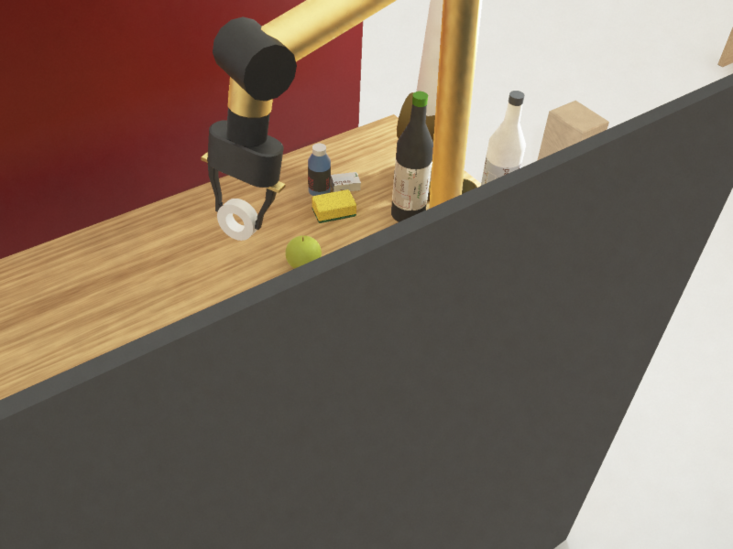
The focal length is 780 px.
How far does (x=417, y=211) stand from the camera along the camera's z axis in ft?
5.534

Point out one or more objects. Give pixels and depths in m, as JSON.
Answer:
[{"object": "sponge", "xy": [333, 206], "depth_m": 1.688}, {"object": "bottle", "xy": [412, 163], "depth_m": 1.592}]

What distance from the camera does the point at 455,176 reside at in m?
1.401

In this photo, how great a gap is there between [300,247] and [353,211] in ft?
0.678

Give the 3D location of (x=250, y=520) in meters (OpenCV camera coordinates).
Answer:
(-0.147, 0.311, 0.992)

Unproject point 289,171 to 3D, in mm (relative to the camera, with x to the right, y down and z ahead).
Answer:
(-178, -240, 1824)

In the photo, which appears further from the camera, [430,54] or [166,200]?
[166,200]

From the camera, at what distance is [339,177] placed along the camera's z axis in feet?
5.837

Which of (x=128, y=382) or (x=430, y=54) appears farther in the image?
(x=430, y=54)

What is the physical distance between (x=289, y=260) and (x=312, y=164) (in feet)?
0.847

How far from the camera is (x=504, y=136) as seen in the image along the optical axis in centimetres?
158.5

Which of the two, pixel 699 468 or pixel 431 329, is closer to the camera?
pixel 431 329

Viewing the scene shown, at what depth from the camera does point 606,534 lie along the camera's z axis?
2167mm

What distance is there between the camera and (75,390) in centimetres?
66.3

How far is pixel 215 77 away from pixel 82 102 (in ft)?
1.024

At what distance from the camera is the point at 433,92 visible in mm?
1614

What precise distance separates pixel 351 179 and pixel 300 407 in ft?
3.122

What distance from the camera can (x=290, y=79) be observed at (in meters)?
1.020
